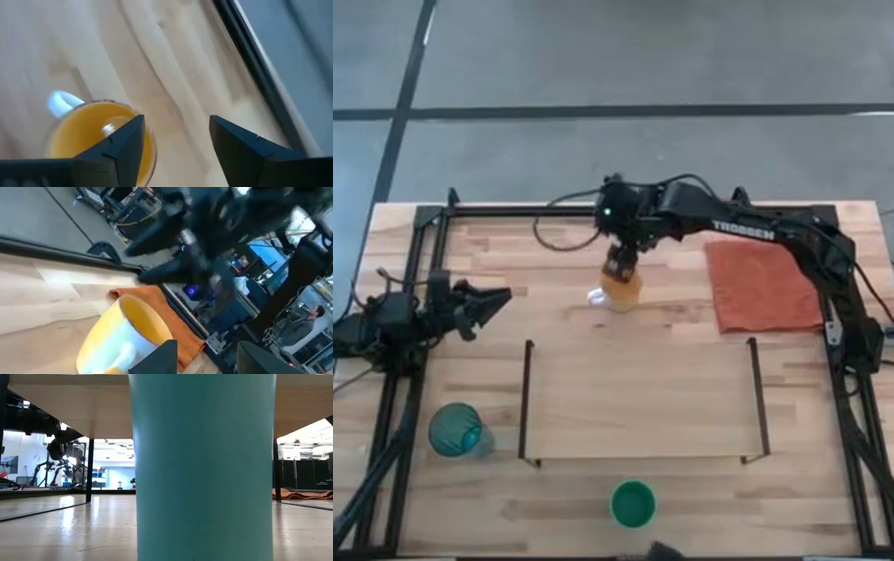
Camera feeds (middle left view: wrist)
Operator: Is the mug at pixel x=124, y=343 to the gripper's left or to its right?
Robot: left
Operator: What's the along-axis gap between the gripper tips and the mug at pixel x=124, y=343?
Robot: ~167 millimetres
